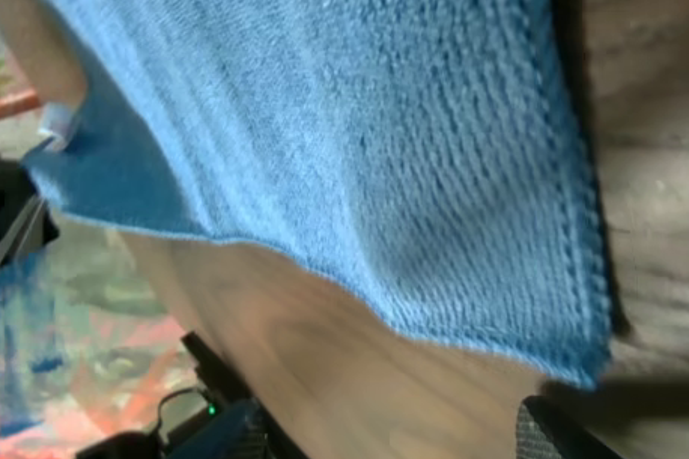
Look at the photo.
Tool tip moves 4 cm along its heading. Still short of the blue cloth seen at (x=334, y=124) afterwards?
no

